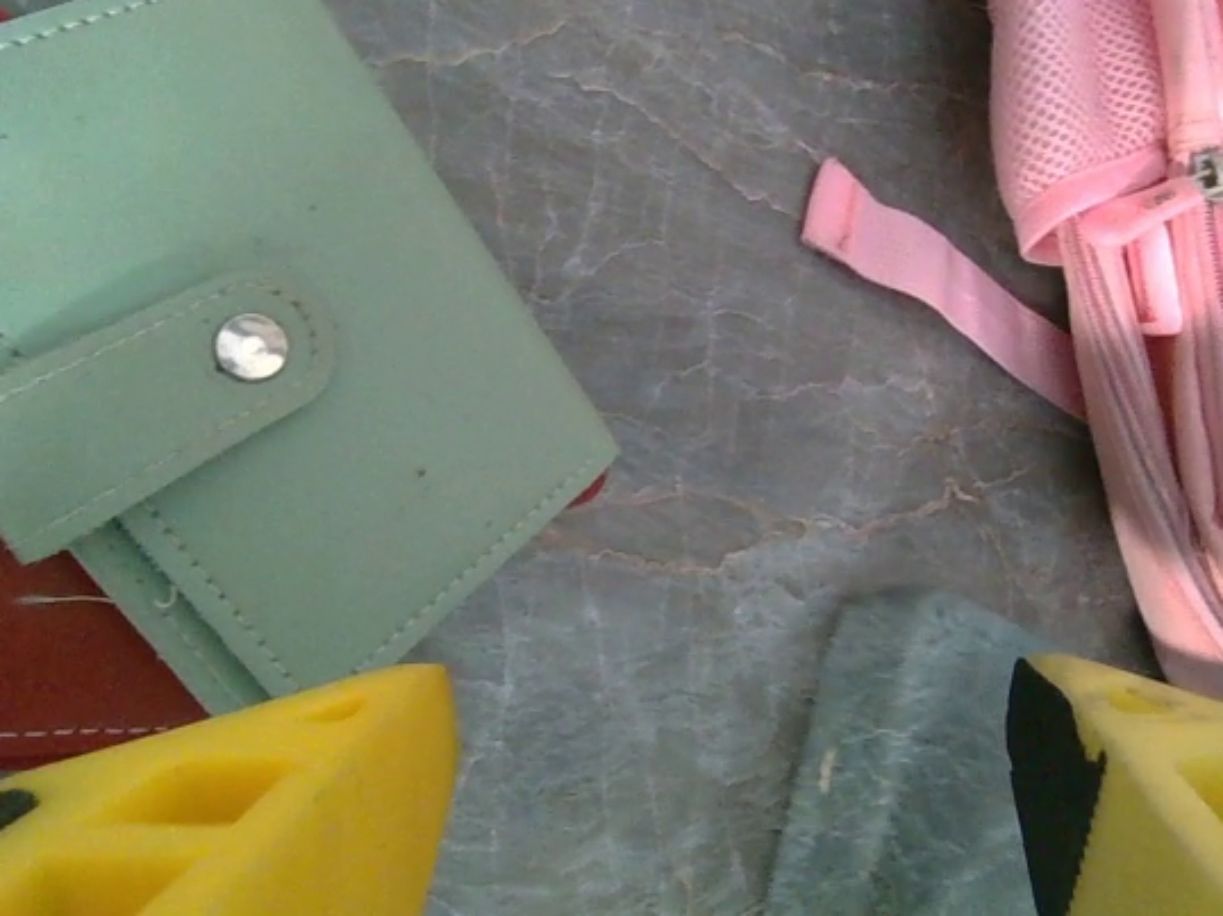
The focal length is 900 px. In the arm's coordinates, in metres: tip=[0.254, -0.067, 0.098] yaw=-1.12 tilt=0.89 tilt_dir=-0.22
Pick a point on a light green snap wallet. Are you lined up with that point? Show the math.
Light green snap wallet: pixel (253, 348)
Going straight down, the gripper lands at: (436, 645)
Gap right in the image ≈ -0.039 m
Gap up in the image ≈ 0.045 m
Image right, in the arm's axes = (cos(yaw), sin(yaw)) = (cos(-1.12), sin(-1.12)) = (0.436, -0.900)
Image up, in the arm's axes = (-sin(yaw), cos(yaw)) = (0.900, 0.436)
Move = gap right × image right + gap up × image up = -0.039 × (0.436, -0.900) + 0.045 × (0.900, 0.436) = (0.023, 0.055) m
Goal = tip + move = (0.254, -0.067) + (0.023, 0.055) = (0.277, -0.012) m
Length of the move = √(0.023² + 0.055²) = 0.060 m
Lined up (within 0.02 m)? 0.060 ≥ 0.02, so no
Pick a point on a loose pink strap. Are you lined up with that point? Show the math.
Loose pink strap: pixel (944, 269)
Going straight down, the gripper lands at: (436, 645)
Gap right in the image ≈ 0.138 m
Gap up in the image ≈ 0.095 m
Image right, in the arm's axes = (cos(yaw), sin(yaw)) = (cos(-1.12), sin(-1.12)) = (0.436, -0.900)
Image up, in the arm's axes = (-sin(yaw), cos(yaw)) = (0.900, 0.436)
Move = gap right × image right + gap up × image up = 0.138 × (0.436, -0.900) + 0.095 × (0.900, 0.436) = (0.146, -0.083) m
Goal = tip + move = (0.254, -0.067) + (0.146, -0.083) = (0.400, -0.150) m
Length of the move = √(0.146² + (-0.083)²) = 0.168 m
Lined up (within 0.02 m)? 0.168 ≥ 0.02, so no
